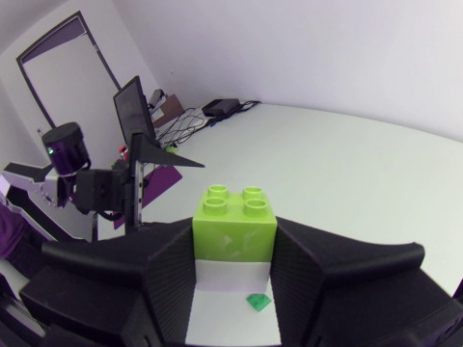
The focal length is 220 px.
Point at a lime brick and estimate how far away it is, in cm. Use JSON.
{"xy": [235, 221], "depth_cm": 8.2}
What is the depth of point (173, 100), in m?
2.268
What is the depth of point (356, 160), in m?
0.506
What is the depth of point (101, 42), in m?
1.935
